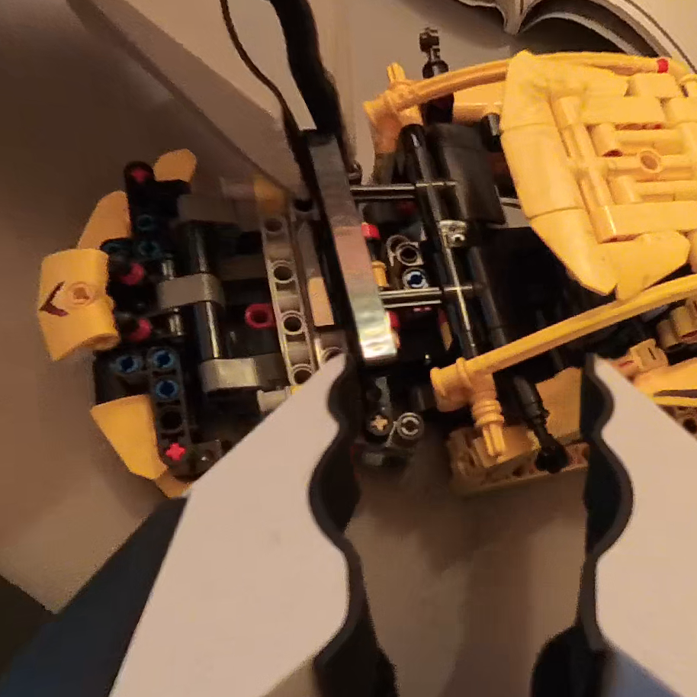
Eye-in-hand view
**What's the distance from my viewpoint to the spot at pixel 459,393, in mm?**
145 mm.

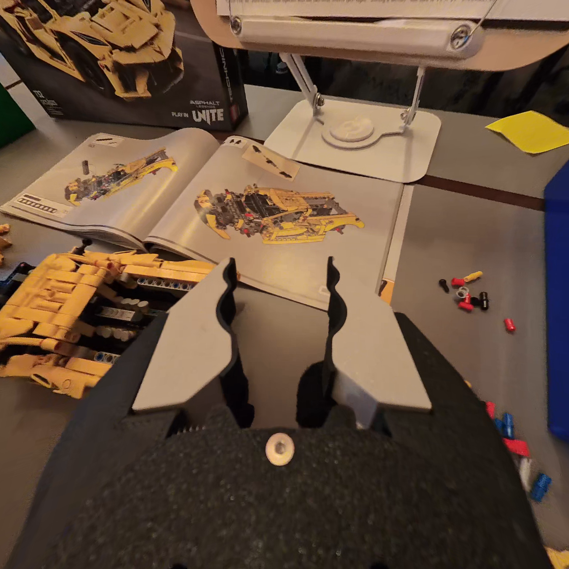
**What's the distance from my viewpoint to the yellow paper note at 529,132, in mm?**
316 mm.

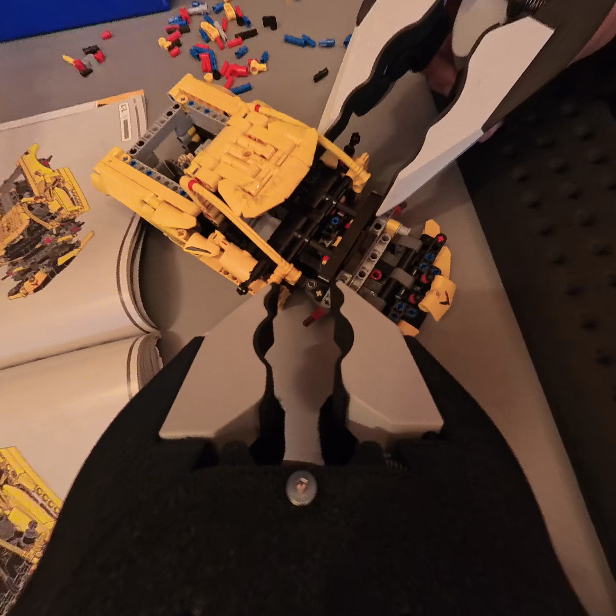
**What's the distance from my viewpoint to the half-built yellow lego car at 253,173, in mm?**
144 mm.

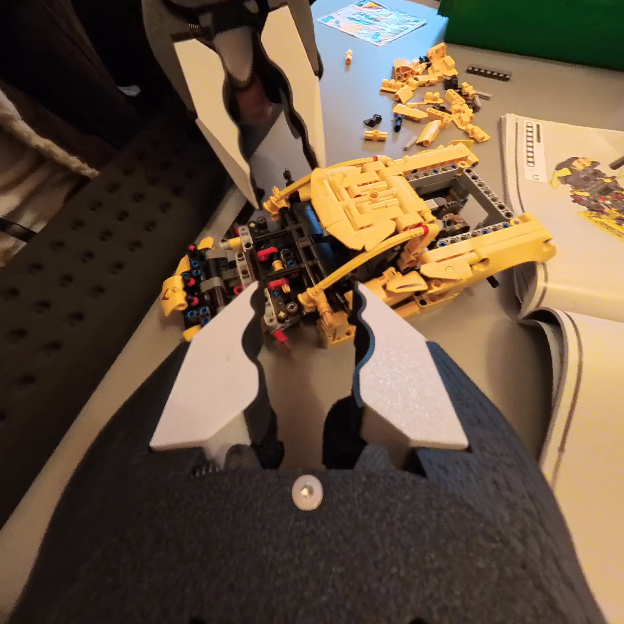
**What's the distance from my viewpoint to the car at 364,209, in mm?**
152 mm.

